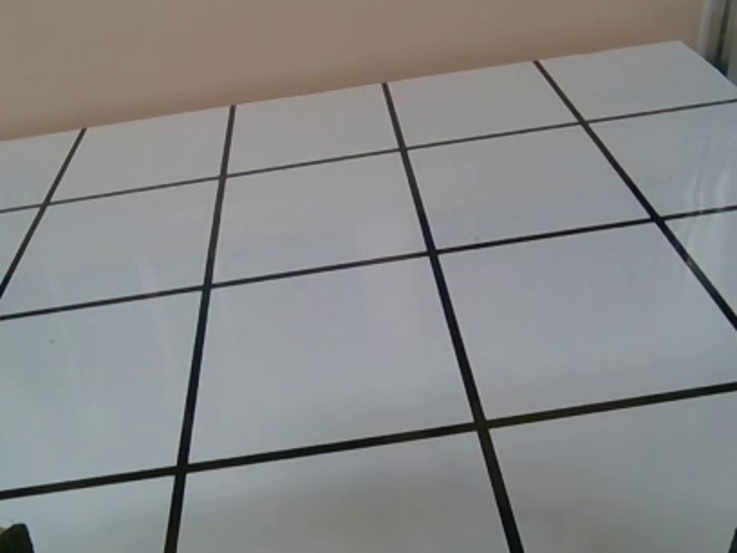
Depth of the spot at pixel <145, 46> from the viewer?
(A) 25 cm (B) 45 cm
B
Give me the depth of the spot at pixel <367, 552>.
(A) 5 cm (B) 20 cm (C) 2 cm (D) 10 cm
B
Say the depth of the spot at pixel <141, 421>.
(A) 116 cm (B) 54 cm (C) 25 cm
C
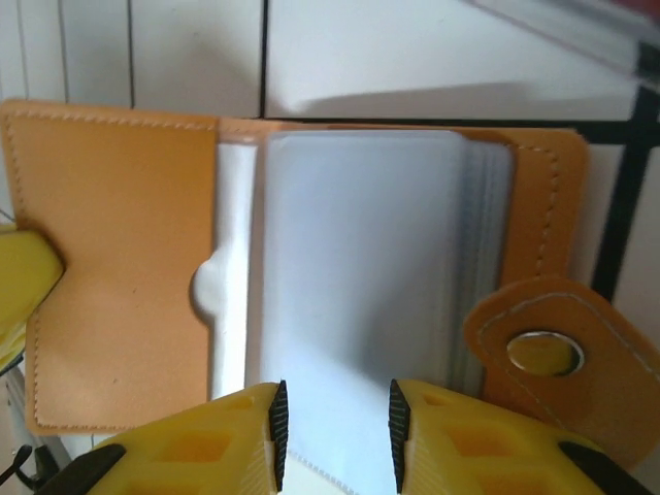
Depth of the spot at pixel <328, 130> from the viewer?
(A) 10 cm (B) 5 cm
A
Give me the depth of the spot at pixel <486, 68>.
(A) 2 cm (B) 1 cm (C) 8 cm (D) 4 cm
C
Say the depth of the spot at pixel <578, 352>.
(A) 32 cm (B) 15 cm (C) 7 cm
C
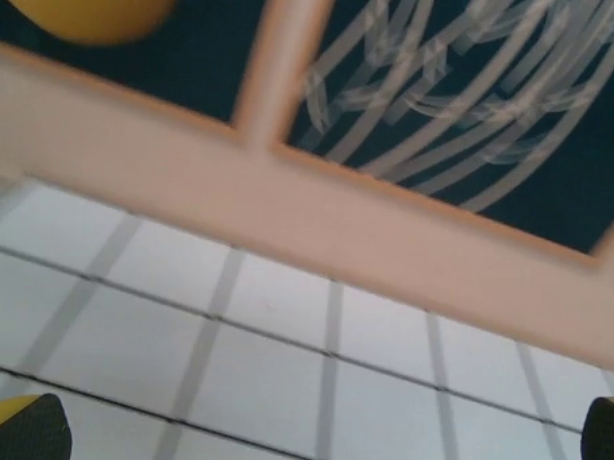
Depth of the spot at pixel <101, 352> from the viewer?
(A) 23 cm (B) 37 cm
B
Give me the depth of the spot at pixel <445, 288>.
(A) 33 cm (B) 52 cm
B
Say the depth of the spot at pixel <423, 131>.
(A) 162 cm (B) 85 cm (C) 44 cm (D) 23 cm
C
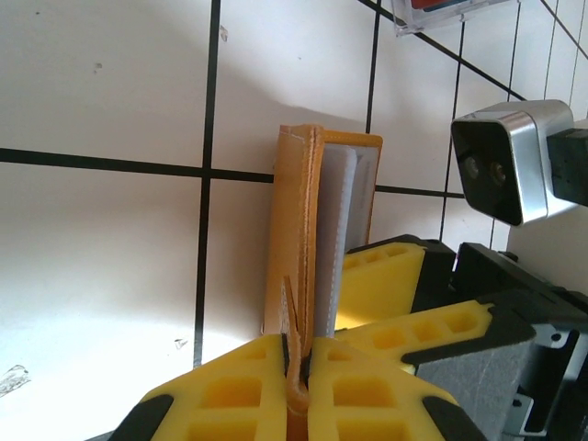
Depth of the spot at pixel <125, 116> from the viewer?
(A) 18 cm (B) 13 cm
B
Give me the depth of the spot at pixel <235, 33>.
(A) 15 cm (B) 31 cm
A
Say the depth of the spot at pixel <526, 164>.
(A) 6 cm (B) 3 cm (C) 12 cm
C
